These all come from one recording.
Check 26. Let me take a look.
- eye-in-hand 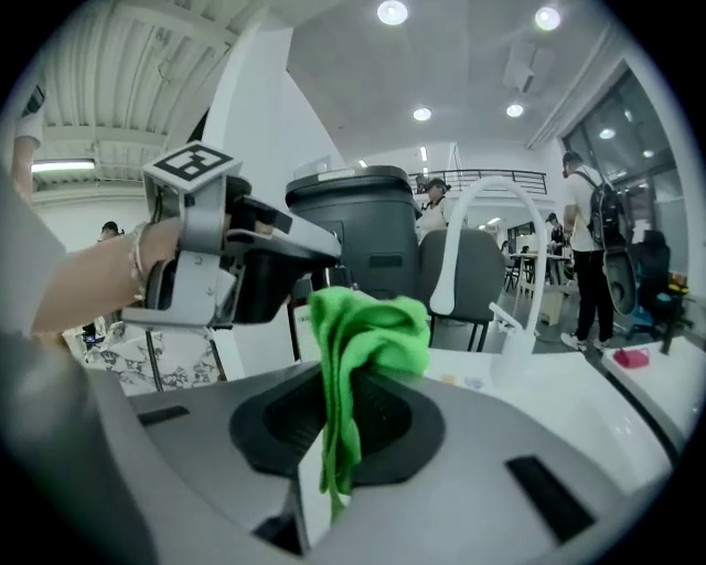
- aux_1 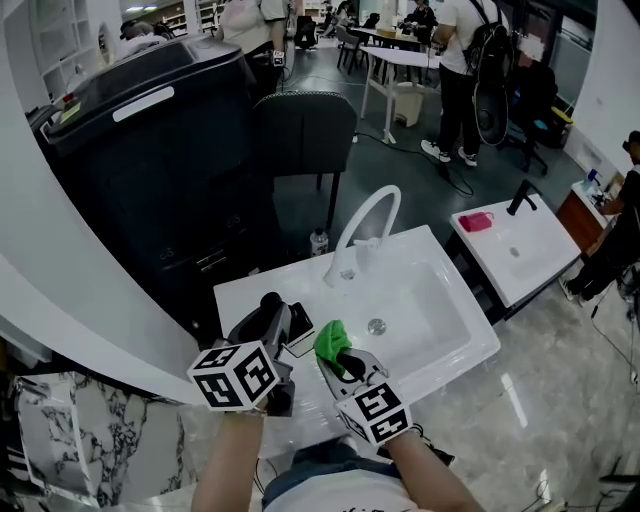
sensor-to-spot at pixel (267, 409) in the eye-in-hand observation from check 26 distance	2.0 inches.
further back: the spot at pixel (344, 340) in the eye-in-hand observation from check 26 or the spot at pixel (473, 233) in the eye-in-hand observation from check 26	The spot at pixel (473, 233) in the eye-in-hand observation from check 26.
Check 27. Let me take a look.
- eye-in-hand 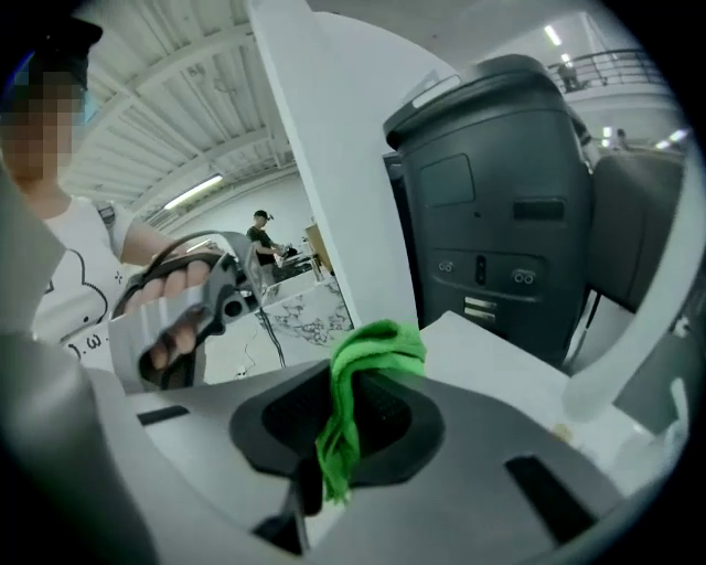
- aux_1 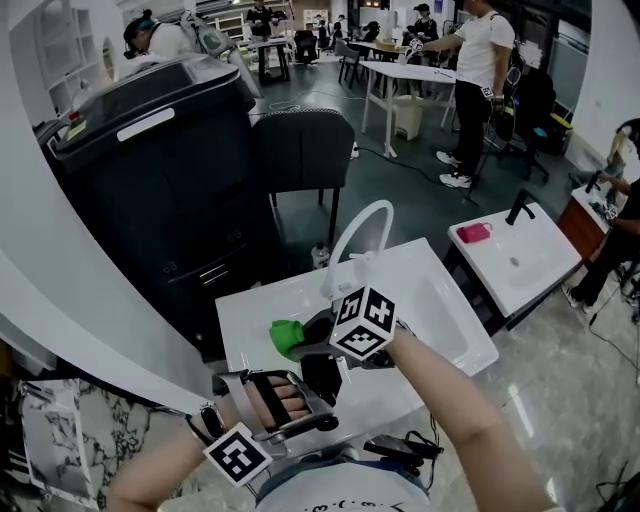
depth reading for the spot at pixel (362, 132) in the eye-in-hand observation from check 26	156.7 inches.
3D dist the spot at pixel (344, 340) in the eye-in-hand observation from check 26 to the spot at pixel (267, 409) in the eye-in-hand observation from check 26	2.1 inches.
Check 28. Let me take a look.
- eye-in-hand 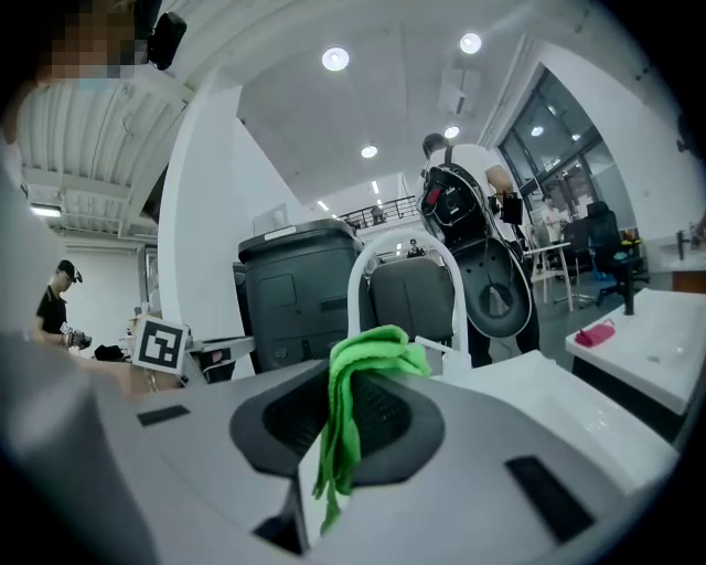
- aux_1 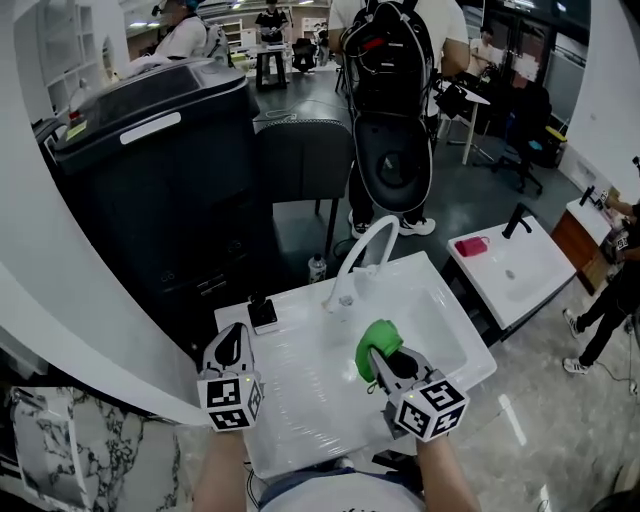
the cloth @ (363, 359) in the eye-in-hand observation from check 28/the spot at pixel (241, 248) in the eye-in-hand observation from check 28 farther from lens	The spot at pixel (241, 248) in the eye-in-hand observation from check 28.
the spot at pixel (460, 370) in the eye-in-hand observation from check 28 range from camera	9.9 inches.
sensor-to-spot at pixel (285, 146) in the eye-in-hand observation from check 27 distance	86.6 inches.
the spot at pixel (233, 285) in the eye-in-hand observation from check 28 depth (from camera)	23.4 inches.
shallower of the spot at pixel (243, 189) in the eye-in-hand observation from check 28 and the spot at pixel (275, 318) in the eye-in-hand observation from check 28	The spot at pixel (275, 318) in the eye-in-hand observation from check 28.
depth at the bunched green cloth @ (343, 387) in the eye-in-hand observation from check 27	3.6 inches.
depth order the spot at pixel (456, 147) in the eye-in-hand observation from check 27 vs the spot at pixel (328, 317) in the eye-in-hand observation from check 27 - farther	The spot at pixel (328, 317) in the eye-in-hand observation from check 27.
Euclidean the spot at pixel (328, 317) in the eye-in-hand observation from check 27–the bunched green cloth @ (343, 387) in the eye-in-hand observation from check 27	30.3 inches.
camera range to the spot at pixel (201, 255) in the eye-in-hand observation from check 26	3.5 inches.
